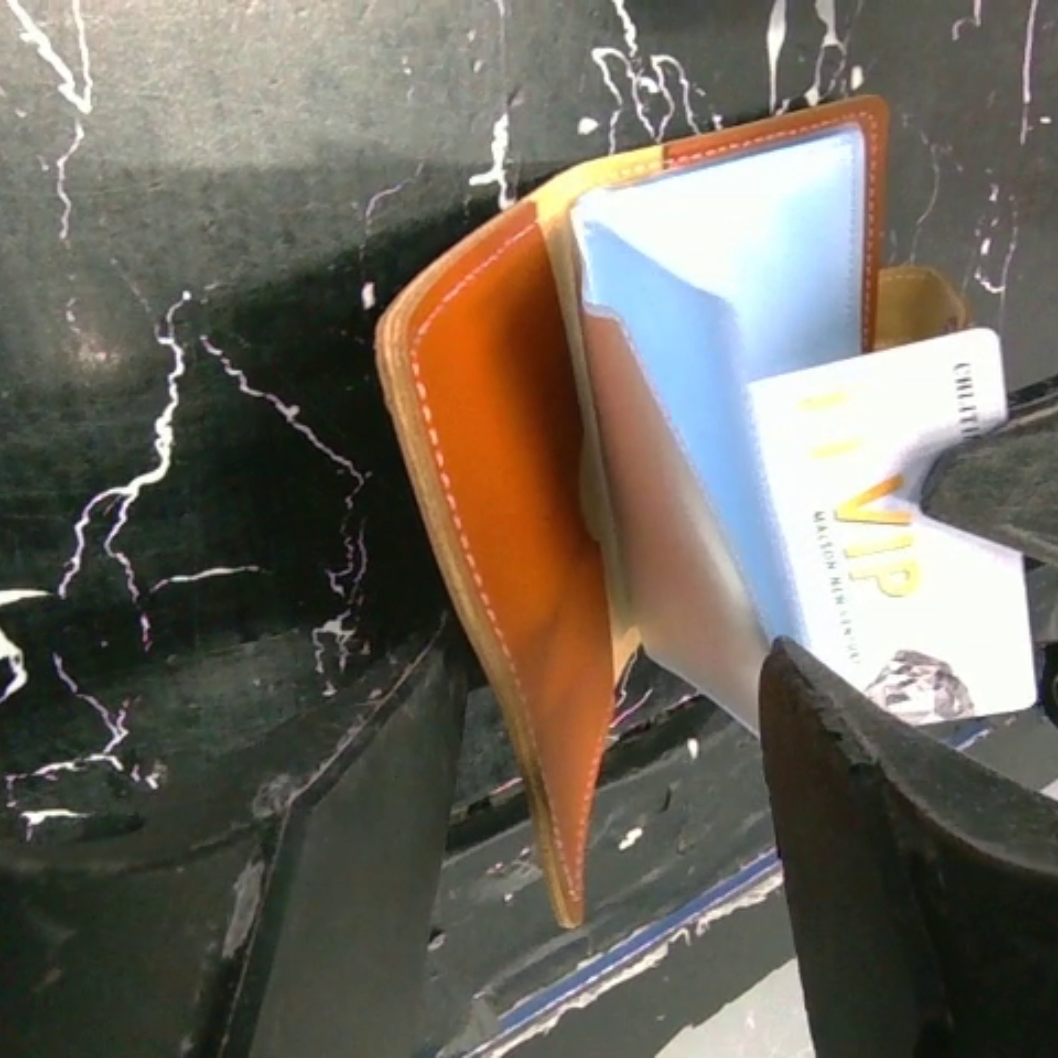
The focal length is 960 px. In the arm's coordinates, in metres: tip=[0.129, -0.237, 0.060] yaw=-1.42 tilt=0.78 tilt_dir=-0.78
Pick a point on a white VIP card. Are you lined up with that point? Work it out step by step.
White VIP card: at (907, 585)
Spot straight below the gripper: (558, 620)
Error right in the image: about 0.055 m
Error up in the image: about 0.001 m
Image right, in the arm's axes = (cos(yaw), sin(yaw)) = (cos(-1.42), sin(-1.42)) = (0.150, -0.989)
Image up, in the arm's axes = (-sin(yaw), cos(yaw)) = (0.989, 0.150)
Move = error right * image right + error up * image up = 0.055 * (0.150, -0.989) + 0.001 * (0.989, 0.150) = (0.009, -0.054) m
Goal = tip + move = (0.129, -0.237) + (0.009, -0.054) = (0.138, -0.291) m
Length of the move = sqrt(0.009^2 + (-0.054)^2) = 0.055 m
Lined up (within 0.02 m)? 0.055 >= 0.02, so no
